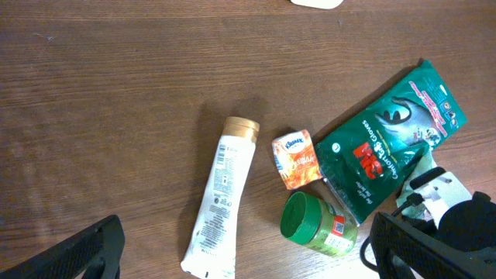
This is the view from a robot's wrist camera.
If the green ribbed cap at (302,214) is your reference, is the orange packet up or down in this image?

Up.

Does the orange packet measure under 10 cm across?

Yes.

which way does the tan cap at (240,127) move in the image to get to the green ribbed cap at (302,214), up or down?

Down.

